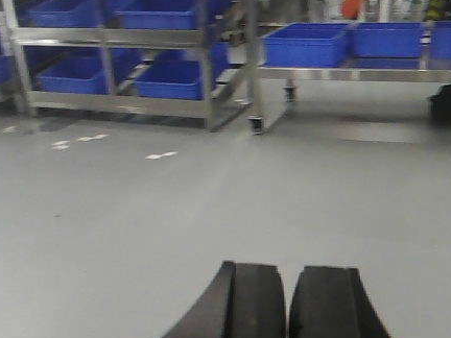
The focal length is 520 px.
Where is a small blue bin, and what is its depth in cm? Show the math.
Location: (374, 39)
Endpoints: (352, 40), (420, 40)
Apparent size = 420 - 352 = 68 px
Actual size ≈ 37.6 cm
Distance = focal length * actual size / apparent size = 520 * 37.6 / 68 = 287.5 cm
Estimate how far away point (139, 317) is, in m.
1.54
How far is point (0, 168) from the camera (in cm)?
261.9
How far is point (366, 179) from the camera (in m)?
2.37
